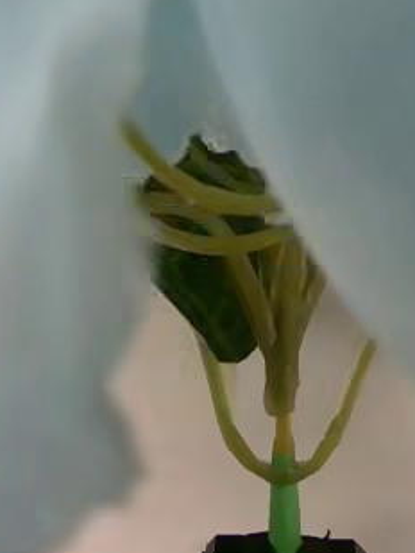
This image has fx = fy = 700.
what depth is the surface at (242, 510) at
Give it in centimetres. Looks like 17.1 cm.
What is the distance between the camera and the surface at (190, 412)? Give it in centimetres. About 16.9 cm from the camera.
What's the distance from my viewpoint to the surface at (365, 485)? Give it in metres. Approximately 0.170 m.
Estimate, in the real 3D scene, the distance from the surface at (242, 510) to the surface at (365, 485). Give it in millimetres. Roughly 30 mm in a straight line.
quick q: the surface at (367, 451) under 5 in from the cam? No.
